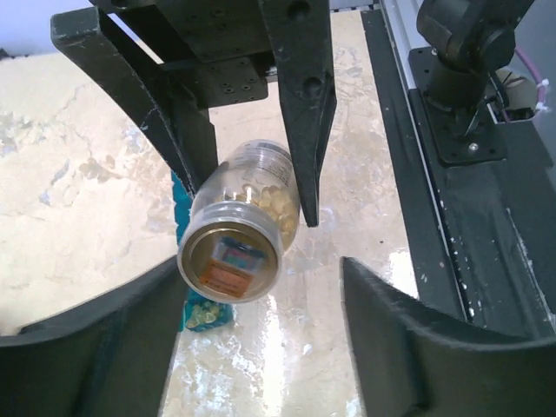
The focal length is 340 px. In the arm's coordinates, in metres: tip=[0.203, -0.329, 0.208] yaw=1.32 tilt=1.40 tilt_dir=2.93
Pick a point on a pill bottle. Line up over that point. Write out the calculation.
Pill bottle: at (241, 229)
Spot straight below the gripper: (264, 267)
Error right in the image ≈ -0.001 m
Error up in the image ≈ 0.002 m
Image right, in the arm's axes = (cos(yaw), sin(yaw)) = (cos(1.32), sin(1.32)) = (0.248, 0.969)
Image up, in the arm's axes = (-sin(yaw), cos(yaw)) = (-0.969, 0.248)
Move = error right * image right + error up * image up = -0.001 * (0.248, 0.969) + 0.002 * (-0.969, 0.248) = (-0.002, 0.000) m
Goal = tip + move = (0.203, -0.329) + (-0.002, 0.000) = (0.201, -0.329) m
Length of the move = sqrt((-0.002)^2 + 0.000^2) = 0.002 m
Already lined up (within 0.02 m)? 0.002 < 0.02, so yes
